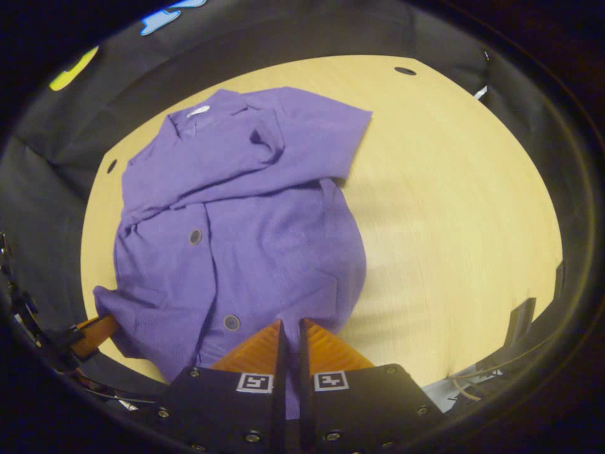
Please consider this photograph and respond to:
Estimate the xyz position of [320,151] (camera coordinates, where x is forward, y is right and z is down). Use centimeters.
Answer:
(22.0, 2.2, -9.9)

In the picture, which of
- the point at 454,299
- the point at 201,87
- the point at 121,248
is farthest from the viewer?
the point at 201,87

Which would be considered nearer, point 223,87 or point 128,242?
point 128,242

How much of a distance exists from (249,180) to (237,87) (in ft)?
1.163

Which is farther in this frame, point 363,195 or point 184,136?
point 184,136

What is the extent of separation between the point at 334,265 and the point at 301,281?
0.036 metres

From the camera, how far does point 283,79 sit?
332mm

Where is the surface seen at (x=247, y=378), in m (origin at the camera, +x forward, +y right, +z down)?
(0.063, -0.023, 0.076)

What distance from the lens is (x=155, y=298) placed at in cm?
19.9

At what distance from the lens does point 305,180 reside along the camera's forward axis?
20.3 cm

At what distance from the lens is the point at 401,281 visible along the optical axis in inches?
7.09

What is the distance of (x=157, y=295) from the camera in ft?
0.659

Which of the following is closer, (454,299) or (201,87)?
(454,299)

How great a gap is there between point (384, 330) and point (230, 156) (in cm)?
29.4

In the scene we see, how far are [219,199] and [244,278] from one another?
11.3 centimetres

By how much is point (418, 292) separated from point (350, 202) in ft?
0.434

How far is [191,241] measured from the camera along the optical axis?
218mm

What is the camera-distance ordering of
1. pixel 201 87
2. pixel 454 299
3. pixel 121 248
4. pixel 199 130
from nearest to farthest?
pixel 454 299, pixel 121 248, pixel 199 130, pixel 201 87

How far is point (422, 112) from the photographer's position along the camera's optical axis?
0.247 m

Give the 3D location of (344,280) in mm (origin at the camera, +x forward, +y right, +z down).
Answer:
(181, 40, 57)

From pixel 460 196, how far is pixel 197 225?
331 millimetres

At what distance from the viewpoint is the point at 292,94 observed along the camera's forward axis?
28.7cm

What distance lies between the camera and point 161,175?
0.869 feet
